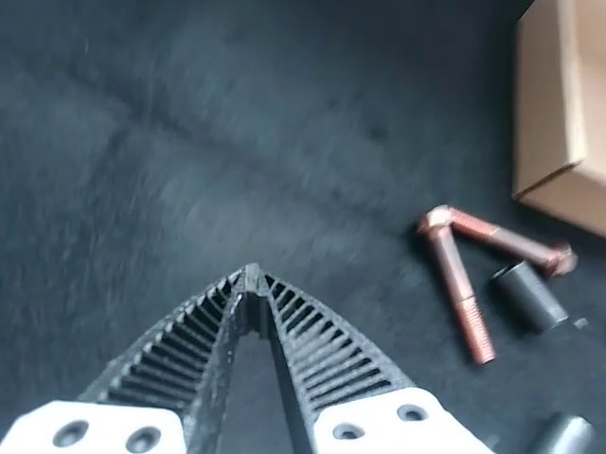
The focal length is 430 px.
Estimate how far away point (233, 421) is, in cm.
15.6
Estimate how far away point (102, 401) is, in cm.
7.8
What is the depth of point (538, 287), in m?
0.200
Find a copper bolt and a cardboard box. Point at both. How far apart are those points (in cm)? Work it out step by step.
Copper bolt: pixel (434, 224), depth: about 20.2 cm
Cardboard box: pixel (561, 103), depth: about 22.7 cm
Difference across the image: about 9.8 cm
Depth difference = 22.7 - 20.2 = 2.5 cm
Straight-line distance = sqrt(difference across the image^2 + depth difference^2) = sqrt(9.8^2 + 2.5^2) = 10.1 cm
